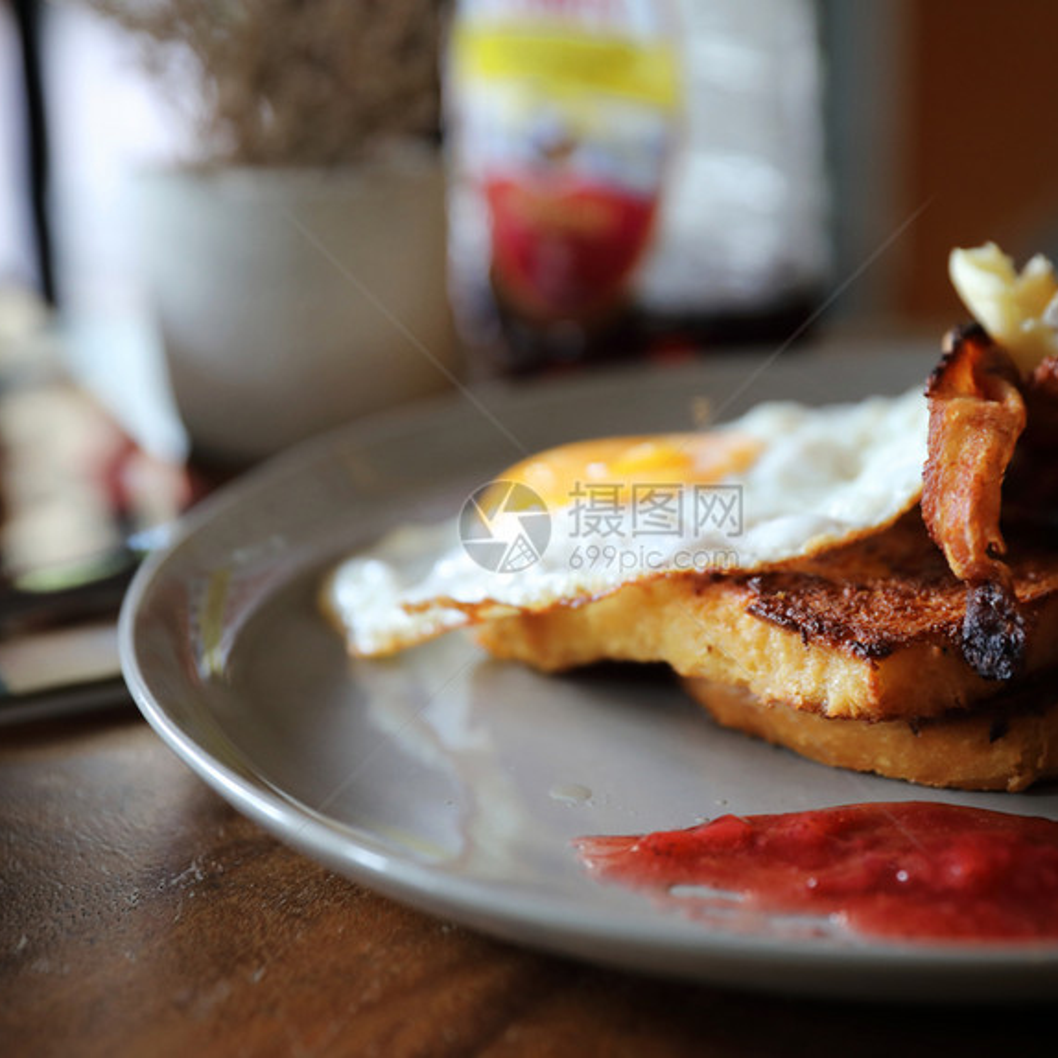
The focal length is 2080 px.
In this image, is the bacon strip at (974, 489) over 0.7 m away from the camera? No
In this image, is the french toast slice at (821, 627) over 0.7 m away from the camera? No
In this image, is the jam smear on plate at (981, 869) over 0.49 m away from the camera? No
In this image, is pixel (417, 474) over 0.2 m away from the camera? Yes
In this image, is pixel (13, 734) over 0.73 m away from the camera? No
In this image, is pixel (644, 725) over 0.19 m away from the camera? Yes
